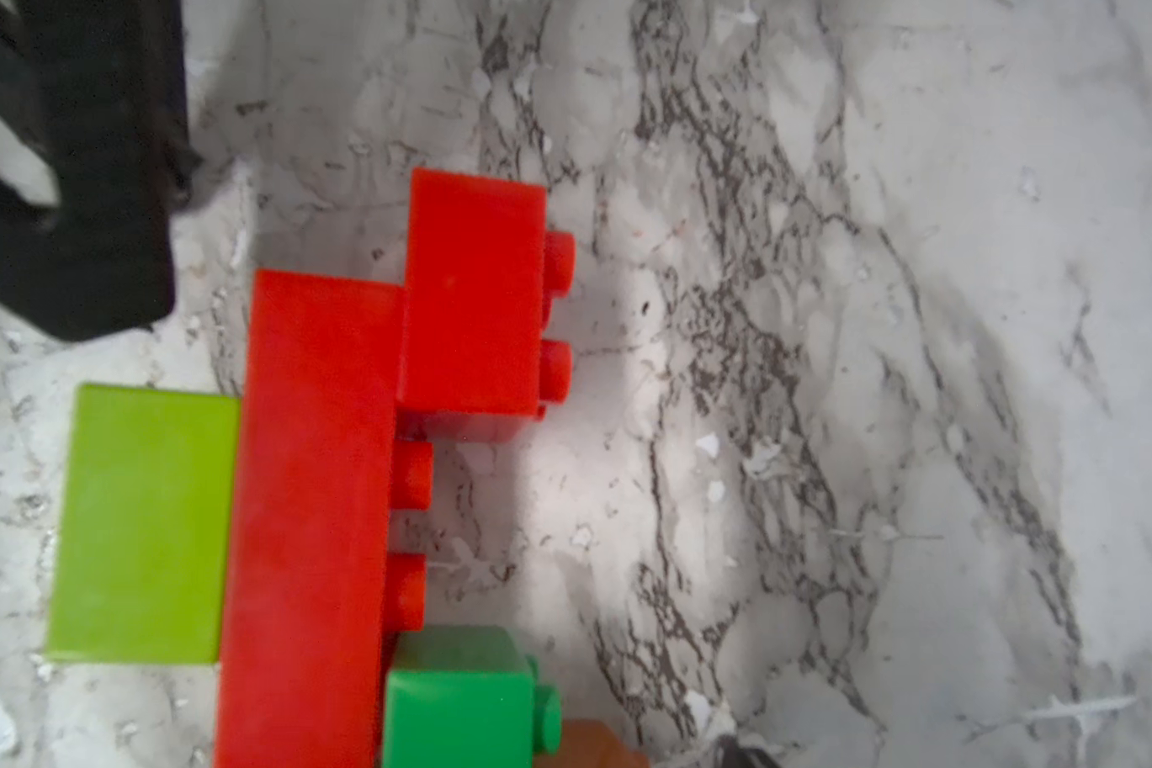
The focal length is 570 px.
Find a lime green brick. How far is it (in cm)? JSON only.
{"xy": [136, 607], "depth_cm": 6.9}
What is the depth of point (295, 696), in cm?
7.0
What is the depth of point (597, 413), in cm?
11.2
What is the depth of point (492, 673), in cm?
7.3
